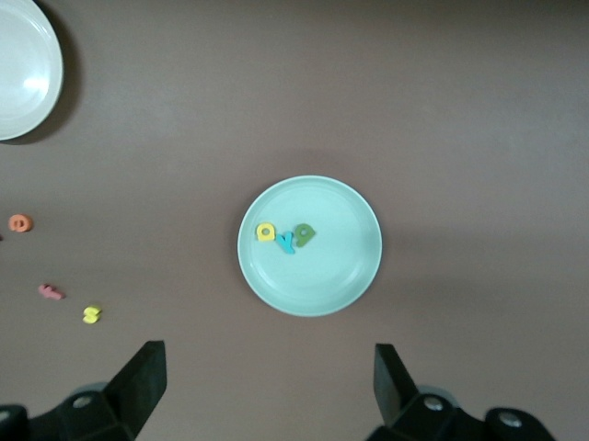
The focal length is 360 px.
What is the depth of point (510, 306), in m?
0.537
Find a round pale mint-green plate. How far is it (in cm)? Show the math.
Pixel: (311, 282)
Endpoints: (237, 246), (381, 246)
Span in the image = 381 - 237 = 144 px
True span ≈ 20.1 cm
Distance = focal length · true span / span in the image = 360 · 20.1 / 144 = 50.3 cm
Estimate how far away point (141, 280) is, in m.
0.524
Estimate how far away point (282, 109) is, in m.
0.486
